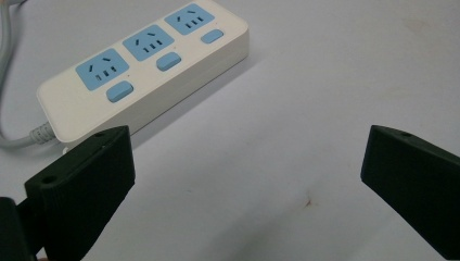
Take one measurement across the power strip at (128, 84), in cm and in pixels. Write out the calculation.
Actual size ≈ 16.3 cm
Edge pixels: (52, 126), (245, 22)
Size in the image = sqrt((245 - 52)^2 + (126 - 22)^2) = 219 px
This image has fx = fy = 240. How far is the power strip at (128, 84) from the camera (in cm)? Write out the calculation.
Distance from the camera = focal length * actual size / size in the image = 240 * 16.3 / 219 = 17.9 cm
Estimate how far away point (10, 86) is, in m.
0.224
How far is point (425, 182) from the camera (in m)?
0.069
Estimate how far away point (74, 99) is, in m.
0.168
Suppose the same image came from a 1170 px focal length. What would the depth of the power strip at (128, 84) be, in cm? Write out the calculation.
Distance from the camera = focal length * actual size / size in the image = 1170 * 16.3 / 219 = 87.1 cm
